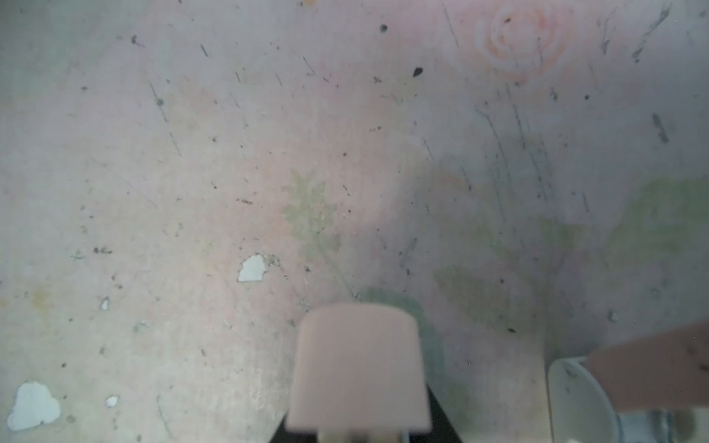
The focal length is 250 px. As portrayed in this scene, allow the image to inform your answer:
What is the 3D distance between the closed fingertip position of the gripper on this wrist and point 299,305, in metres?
0.03

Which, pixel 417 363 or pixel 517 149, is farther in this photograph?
pixel 517 149

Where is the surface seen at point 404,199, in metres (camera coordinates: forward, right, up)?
(0.101, 0.018, 0.012)

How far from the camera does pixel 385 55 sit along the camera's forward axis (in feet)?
0.34

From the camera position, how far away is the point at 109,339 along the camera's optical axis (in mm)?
99

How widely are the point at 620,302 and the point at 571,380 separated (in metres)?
0.04

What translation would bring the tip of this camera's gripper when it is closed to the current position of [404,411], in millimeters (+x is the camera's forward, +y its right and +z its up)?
(-28, 13, 6)

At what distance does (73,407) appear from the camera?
9.8 cm

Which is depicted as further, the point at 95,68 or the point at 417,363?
the point at 95,68

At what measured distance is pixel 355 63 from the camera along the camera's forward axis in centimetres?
10.2

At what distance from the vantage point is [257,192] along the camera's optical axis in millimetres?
101

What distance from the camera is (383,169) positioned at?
101 mm

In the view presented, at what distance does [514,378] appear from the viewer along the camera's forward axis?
0.328ft

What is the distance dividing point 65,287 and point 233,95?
0.322ft

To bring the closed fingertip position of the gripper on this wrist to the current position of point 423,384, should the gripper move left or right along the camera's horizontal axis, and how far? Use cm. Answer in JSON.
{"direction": "right", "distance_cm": 1.9}

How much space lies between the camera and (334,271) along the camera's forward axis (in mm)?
100

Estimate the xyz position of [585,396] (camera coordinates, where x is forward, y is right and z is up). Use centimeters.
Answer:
(8.2, 7.4, -5.1)

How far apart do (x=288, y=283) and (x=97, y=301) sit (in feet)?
0.25

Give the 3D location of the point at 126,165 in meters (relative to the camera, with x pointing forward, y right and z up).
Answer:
(0.101, -0.095, 0.025)

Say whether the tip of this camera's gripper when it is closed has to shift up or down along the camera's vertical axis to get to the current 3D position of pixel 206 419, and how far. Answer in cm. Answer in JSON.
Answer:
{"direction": "down", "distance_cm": 1.9}

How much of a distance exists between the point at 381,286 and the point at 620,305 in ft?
0.32

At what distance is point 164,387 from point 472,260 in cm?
13.2

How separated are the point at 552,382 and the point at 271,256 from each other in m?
0.12

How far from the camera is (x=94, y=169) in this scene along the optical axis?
10.0 cm
